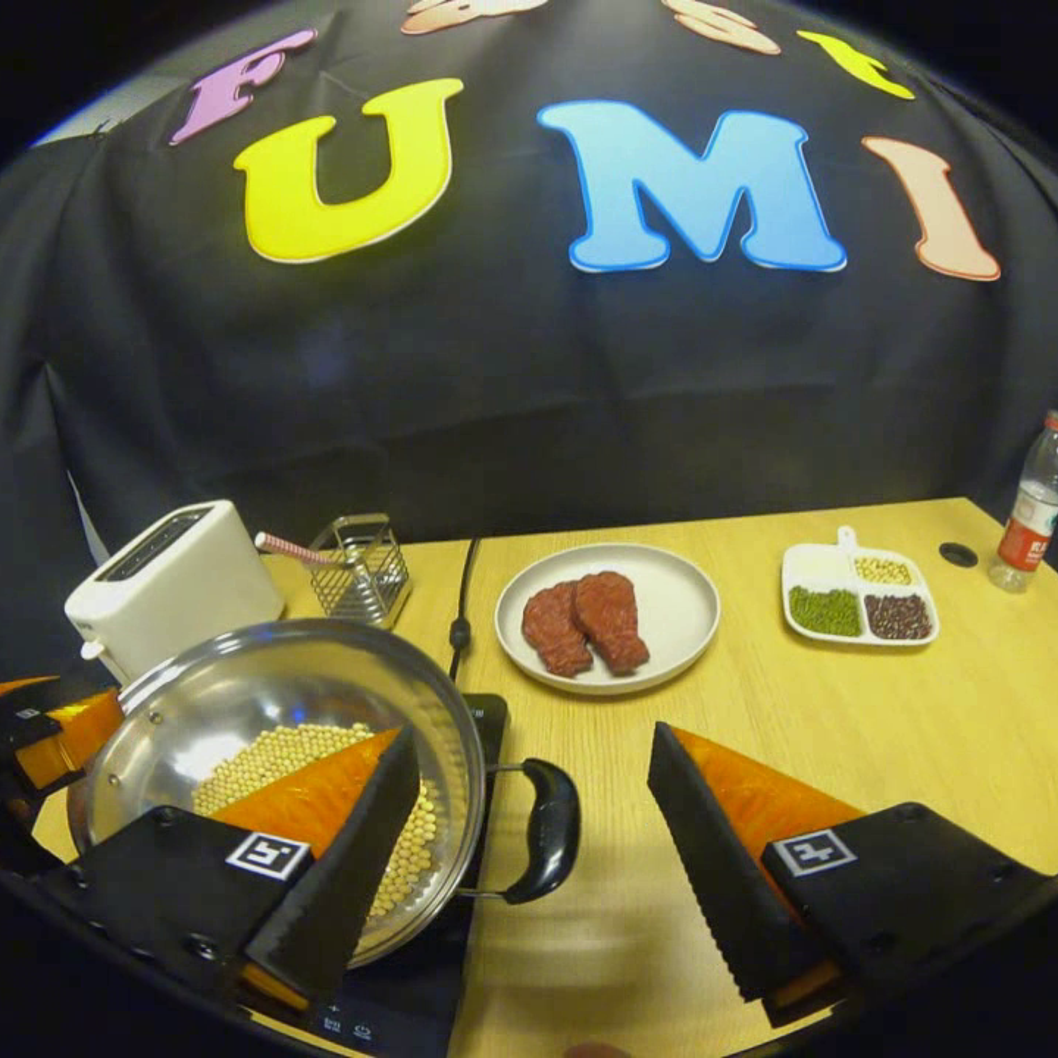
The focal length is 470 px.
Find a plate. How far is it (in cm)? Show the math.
Pixel: (678, 600)
Edge pixels: (495, 619), (717, 619)
Size in pixels = 717 − 495 = 222 px
Physical size ≈ 20.3 cm
Distance = focal length × physical size ÷ size in pixels = 470 × 20.3 ÷ 222 = 43.0 cm
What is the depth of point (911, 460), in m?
0.515
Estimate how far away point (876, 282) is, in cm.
39.6
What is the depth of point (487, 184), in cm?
39.3
